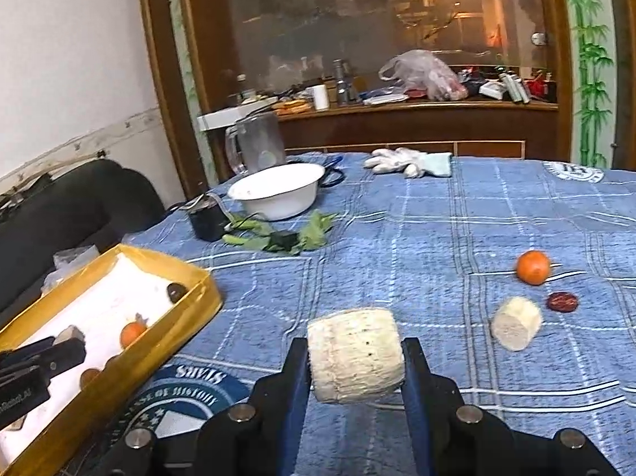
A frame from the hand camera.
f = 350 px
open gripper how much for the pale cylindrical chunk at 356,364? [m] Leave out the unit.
0.030
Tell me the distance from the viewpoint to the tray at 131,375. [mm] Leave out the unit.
247
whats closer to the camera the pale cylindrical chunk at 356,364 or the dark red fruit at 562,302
pale cylindrical chunk
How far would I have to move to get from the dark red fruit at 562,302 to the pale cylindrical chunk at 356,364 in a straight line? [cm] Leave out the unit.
24.7
